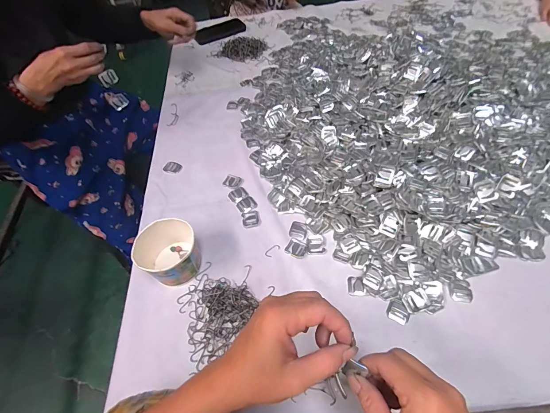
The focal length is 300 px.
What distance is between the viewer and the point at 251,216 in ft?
1.85

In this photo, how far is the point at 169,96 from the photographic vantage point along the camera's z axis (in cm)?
82.1

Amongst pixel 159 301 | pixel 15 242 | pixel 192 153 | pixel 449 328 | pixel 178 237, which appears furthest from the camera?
pixel 15 242

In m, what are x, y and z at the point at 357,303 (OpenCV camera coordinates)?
(0.125, 0.148, 0.460)

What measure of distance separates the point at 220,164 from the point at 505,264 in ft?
1.78

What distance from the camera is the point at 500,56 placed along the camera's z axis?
778mm

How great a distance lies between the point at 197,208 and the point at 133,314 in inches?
8.34

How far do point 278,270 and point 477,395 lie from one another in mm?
305

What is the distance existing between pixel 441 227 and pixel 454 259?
0.176 feet

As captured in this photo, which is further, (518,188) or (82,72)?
(82,72)

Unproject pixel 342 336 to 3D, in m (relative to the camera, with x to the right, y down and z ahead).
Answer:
(0.055, 0.106, 0.248)

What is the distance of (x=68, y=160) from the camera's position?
0.78 m

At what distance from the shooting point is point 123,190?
898 millimetres

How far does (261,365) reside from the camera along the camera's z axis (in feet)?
0.76

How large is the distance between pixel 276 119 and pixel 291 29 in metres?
0.49

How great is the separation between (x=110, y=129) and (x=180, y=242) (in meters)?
0.52

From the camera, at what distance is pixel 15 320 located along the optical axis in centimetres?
129.4

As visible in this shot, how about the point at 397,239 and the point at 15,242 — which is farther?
the point at 15,242

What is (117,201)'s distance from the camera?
0.88 metres

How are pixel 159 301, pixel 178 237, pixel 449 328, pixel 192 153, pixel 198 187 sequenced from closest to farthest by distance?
pixel 449 328 < pixel 159 301 < pixel 178 237 < pixel 198 187 < pixel 192 153

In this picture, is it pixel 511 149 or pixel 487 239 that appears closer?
pixel 487 239

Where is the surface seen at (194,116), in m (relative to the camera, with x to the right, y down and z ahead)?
(-0.205, -0.229, 0.772)

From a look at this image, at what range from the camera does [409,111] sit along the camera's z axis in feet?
2.06
